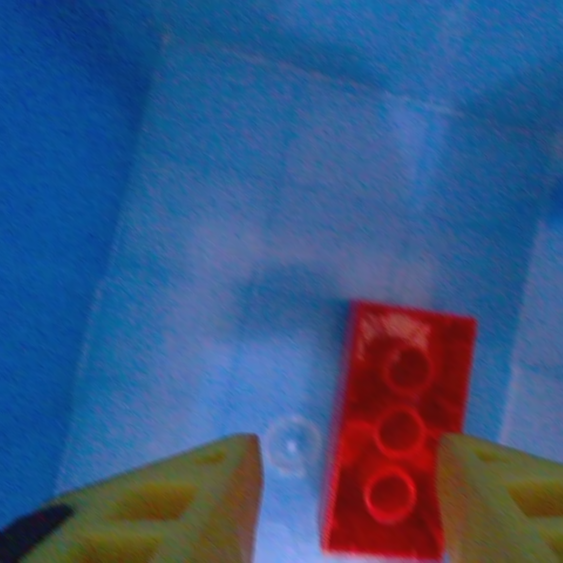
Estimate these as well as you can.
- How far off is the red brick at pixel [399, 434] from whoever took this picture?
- Around 4.6 inches.
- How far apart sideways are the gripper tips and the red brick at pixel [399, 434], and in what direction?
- Right 0.5 inches.
